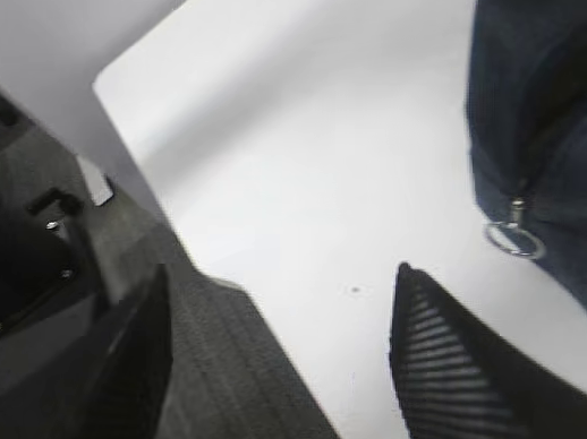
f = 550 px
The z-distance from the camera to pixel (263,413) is 121.5 centimeters.
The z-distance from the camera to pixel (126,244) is 169.9 centimeters.
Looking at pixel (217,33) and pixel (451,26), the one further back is pixel (217,33).
